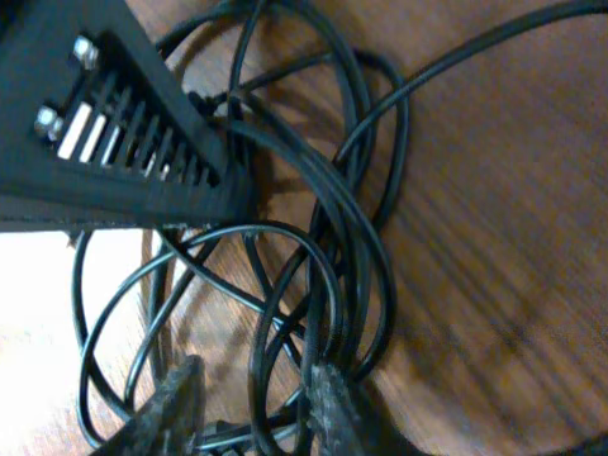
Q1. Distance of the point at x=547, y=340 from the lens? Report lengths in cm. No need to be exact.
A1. 11

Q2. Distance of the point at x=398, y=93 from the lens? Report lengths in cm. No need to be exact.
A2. 12

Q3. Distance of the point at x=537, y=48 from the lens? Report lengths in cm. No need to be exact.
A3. 12

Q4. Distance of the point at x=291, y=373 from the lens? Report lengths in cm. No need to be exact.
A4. 13

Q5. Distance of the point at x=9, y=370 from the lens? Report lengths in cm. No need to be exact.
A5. 18

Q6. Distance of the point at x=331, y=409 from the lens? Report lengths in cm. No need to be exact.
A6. 9

